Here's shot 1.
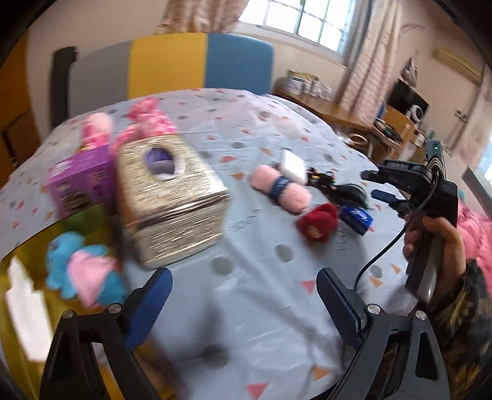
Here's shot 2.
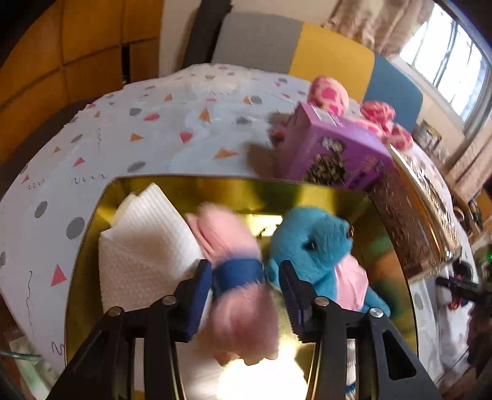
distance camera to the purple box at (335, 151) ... 167 millimeters
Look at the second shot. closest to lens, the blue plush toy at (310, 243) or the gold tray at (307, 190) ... the blue plush toy
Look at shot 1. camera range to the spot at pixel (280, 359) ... 171 millimeters
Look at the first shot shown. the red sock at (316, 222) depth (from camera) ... 298 millimeters
